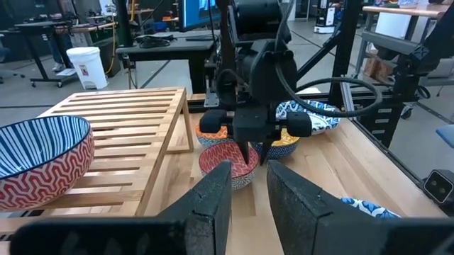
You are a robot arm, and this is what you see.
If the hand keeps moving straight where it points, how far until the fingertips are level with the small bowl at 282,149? 36.2cm
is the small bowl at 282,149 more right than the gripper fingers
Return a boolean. true
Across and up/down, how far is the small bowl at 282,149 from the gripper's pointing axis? right by 10.6cm, then down by 15.6cm
